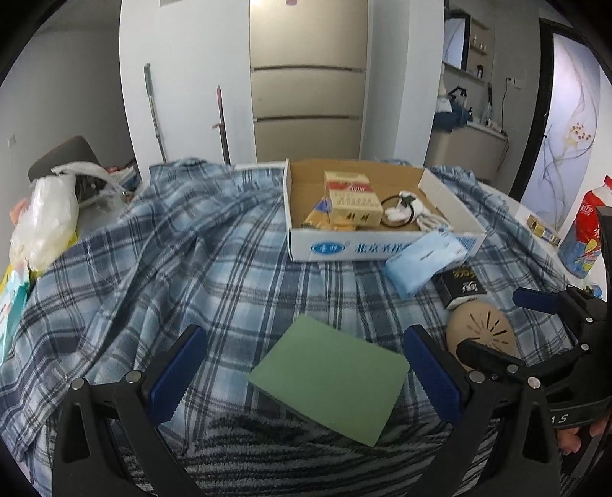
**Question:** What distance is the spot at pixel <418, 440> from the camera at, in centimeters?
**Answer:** Around 9.8 cm

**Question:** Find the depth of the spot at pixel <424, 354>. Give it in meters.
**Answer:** Around 0.085 m

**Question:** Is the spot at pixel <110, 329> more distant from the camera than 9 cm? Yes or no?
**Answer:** Yes

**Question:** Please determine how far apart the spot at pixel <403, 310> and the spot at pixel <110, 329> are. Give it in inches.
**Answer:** Around 10.3 in

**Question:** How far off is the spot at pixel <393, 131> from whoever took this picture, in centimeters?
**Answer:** Around 115.6 cm

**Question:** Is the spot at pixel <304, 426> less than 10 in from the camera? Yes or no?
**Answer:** Yes

